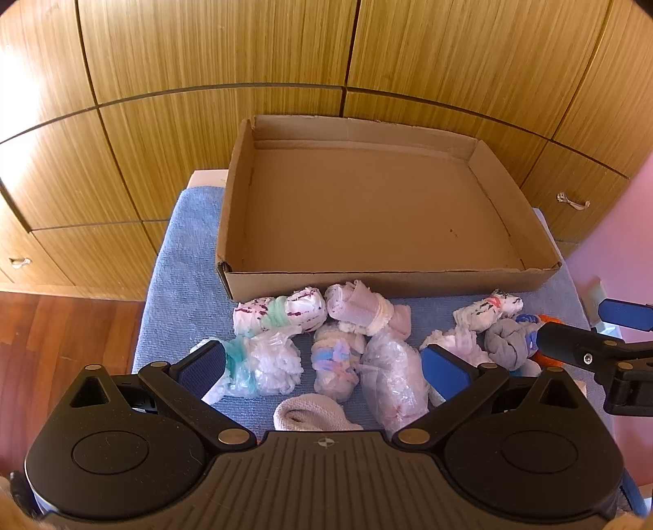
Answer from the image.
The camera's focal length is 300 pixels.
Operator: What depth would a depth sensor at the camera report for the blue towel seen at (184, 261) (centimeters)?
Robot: 25.1
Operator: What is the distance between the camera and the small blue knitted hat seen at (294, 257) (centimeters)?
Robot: not visible
